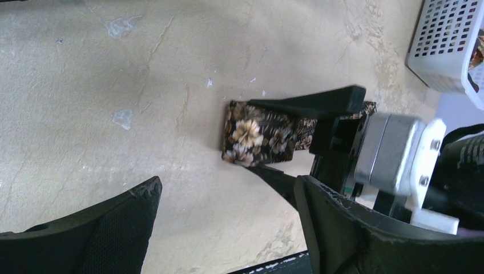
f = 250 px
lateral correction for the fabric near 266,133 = right
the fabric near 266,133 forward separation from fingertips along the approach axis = 8 cm
